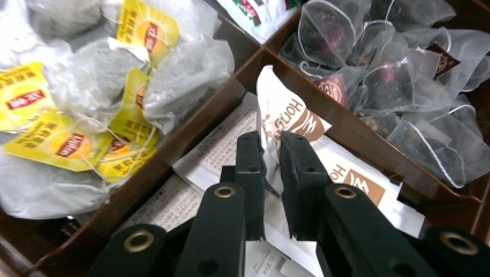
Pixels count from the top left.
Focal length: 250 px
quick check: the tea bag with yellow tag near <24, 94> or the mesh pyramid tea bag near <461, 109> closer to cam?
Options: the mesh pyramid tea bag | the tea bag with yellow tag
the tea bag with yellow tag
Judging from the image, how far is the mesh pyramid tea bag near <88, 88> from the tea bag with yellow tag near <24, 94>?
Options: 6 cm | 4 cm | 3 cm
4 cm
